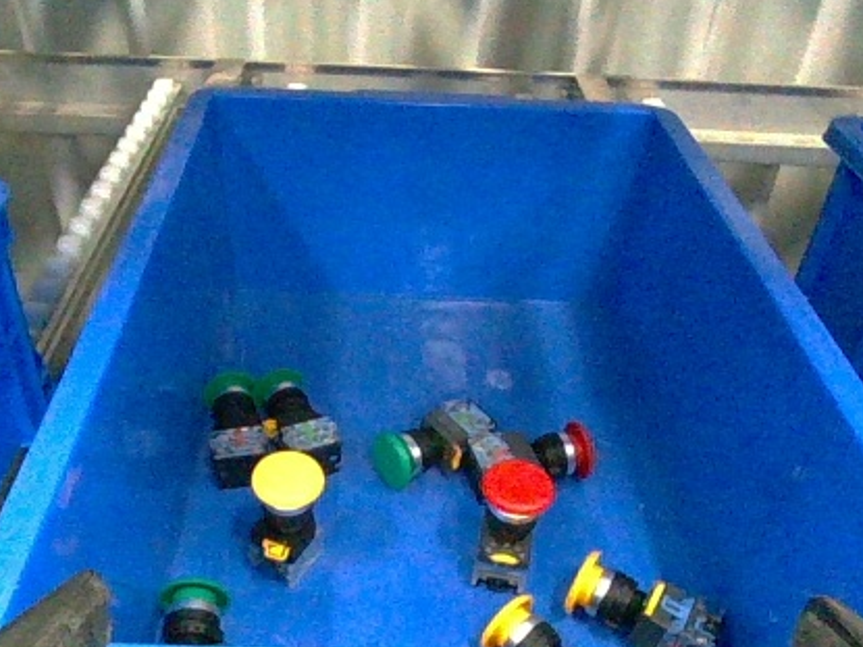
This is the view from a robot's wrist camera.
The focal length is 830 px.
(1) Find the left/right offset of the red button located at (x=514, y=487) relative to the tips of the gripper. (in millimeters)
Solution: right: 70mm
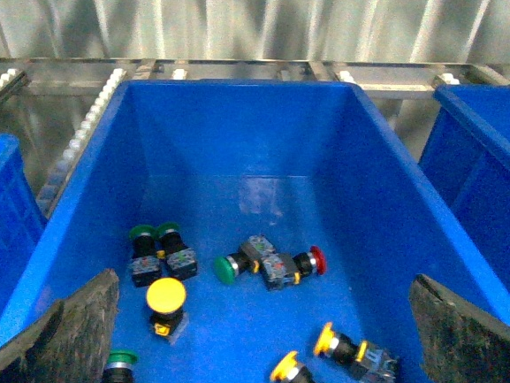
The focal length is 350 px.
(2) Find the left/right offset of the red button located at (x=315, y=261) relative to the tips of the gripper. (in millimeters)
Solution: right: 107mm
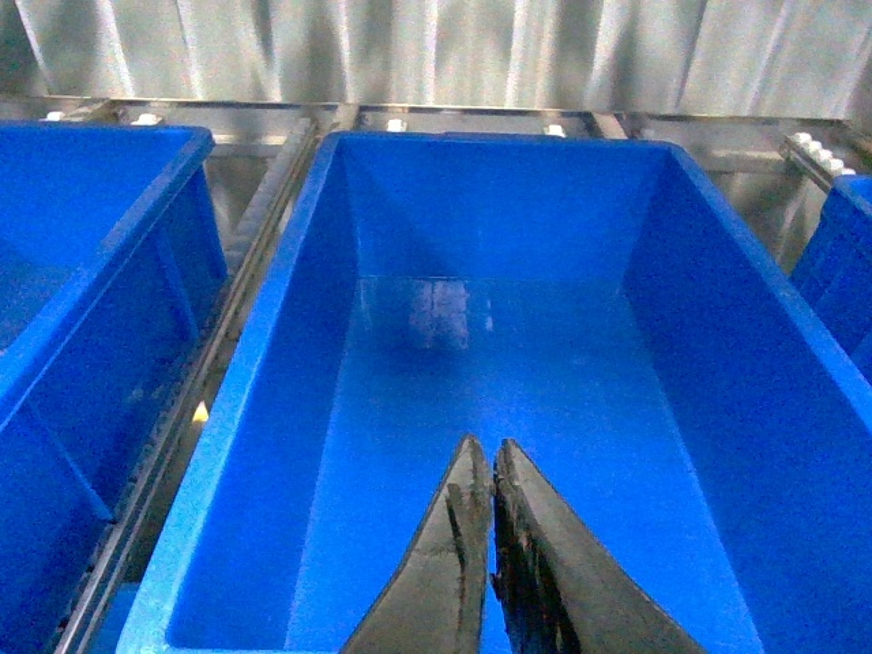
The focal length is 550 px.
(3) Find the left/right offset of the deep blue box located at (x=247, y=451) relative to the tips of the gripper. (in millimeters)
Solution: left: 111mm
